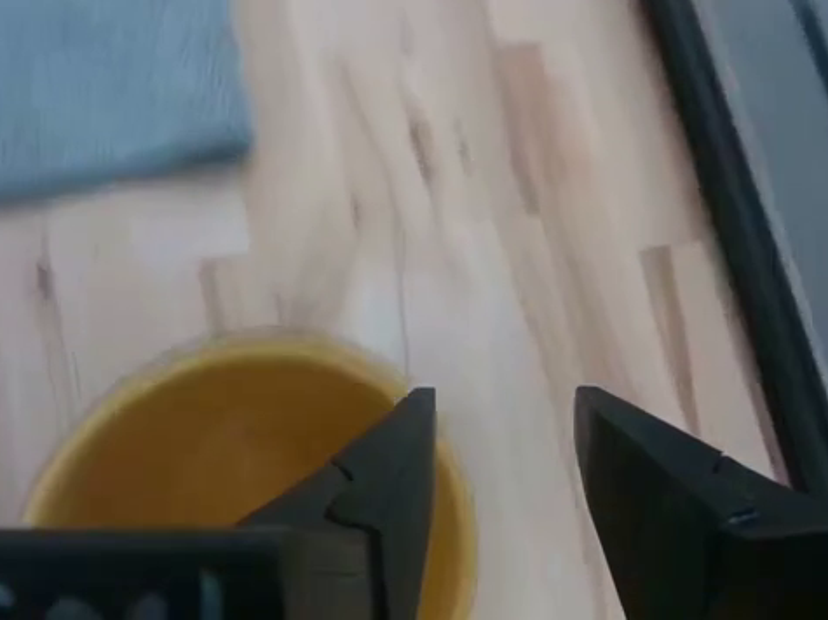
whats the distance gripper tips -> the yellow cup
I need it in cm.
That's about 8.2 cm.
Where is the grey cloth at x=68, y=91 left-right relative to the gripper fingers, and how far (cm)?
I'd say 15.2 cm left.
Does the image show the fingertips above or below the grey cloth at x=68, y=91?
In the image, the fingertips are below the grey cloth at x=68, y=91.
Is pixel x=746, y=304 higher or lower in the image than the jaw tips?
Pixel x=746, y=304 is higher in the image.
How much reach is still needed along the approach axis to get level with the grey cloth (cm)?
Roughly 12.7 cm ahead of the tips.
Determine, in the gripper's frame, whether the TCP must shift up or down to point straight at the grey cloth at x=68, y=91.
Move up.
